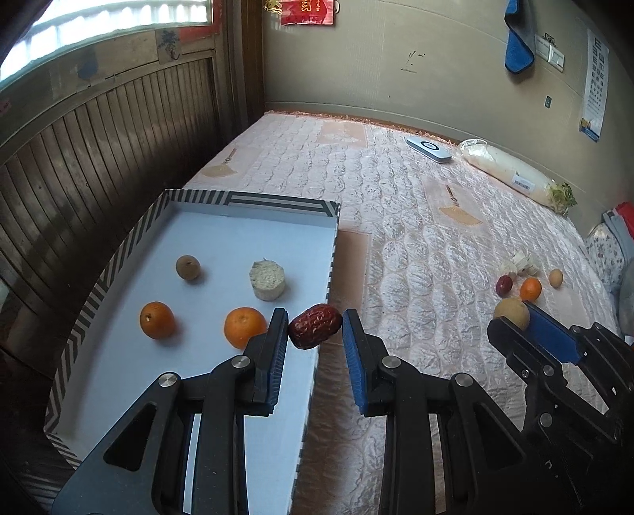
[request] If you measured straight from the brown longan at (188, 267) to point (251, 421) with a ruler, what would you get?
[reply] It comes to 5.8 inches.
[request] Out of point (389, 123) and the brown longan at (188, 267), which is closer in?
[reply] Pretty sure it's the brown longan at (188, 267).
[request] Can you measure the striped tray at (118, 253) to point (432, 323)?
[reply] About 12.8 inches, straight-line.
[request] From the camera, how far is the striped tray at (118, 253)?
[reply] Roughly 7.8 inches from the viewpoint.
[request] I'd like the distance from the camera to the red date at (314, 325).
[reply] Estimated at 4.5 inches.
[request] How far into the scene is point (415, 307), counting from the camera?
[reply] Close to 8.5 inches.
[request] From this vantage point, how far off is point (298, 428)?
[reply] Point (298, 428) sits about 5.8 inches away.
